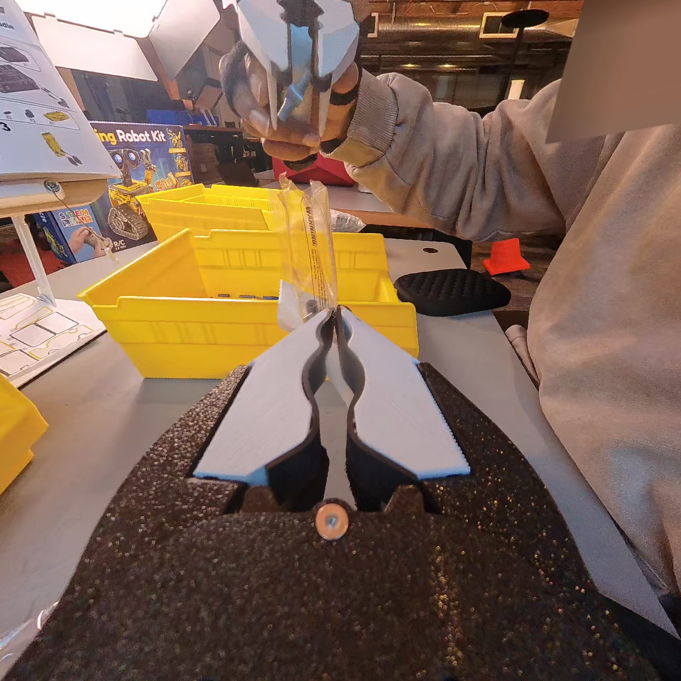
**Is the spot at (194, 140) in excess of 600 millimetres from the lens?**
Yes

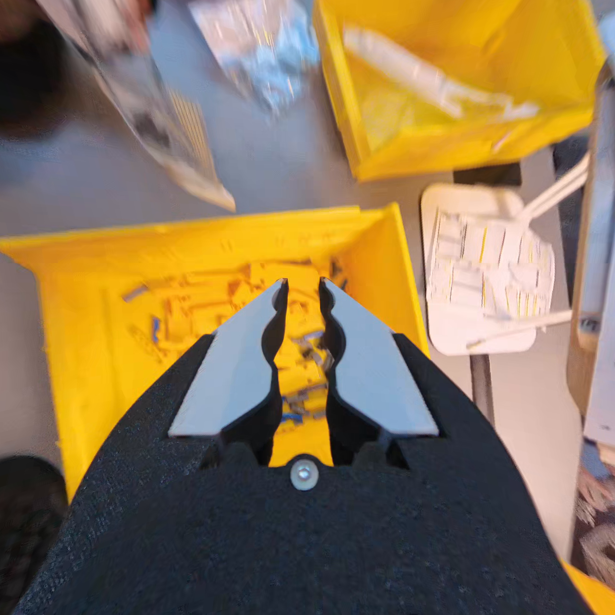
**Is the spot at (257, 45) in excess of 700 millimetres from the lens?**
No

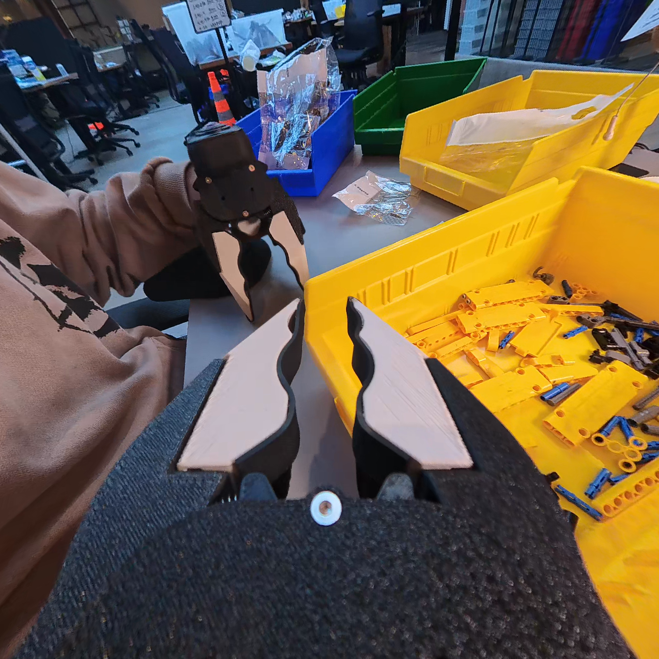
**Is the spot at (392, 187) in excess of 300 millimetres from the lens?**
Yes

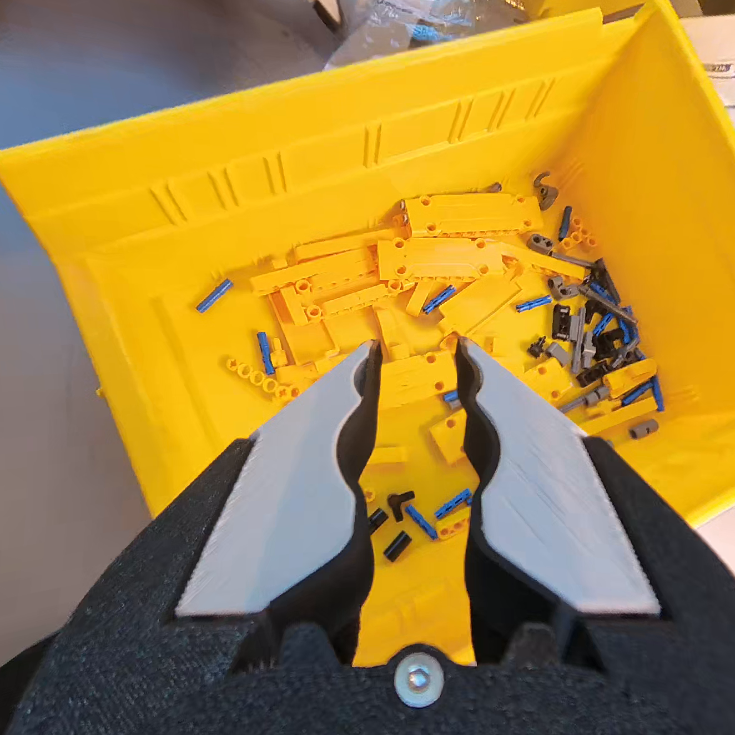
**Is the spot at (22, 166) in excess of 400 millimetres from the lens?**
No

